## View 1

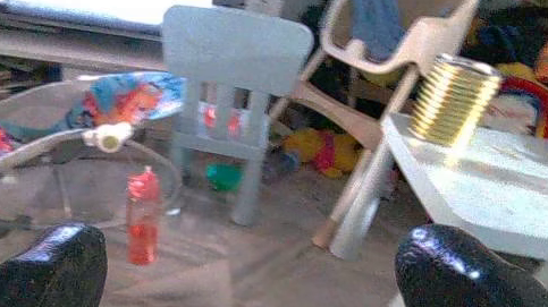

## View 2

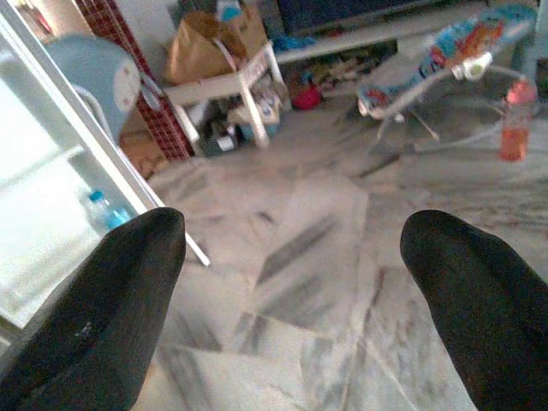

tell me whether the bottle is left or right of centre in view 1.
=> left
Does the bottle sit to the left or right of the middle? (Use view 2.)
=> right
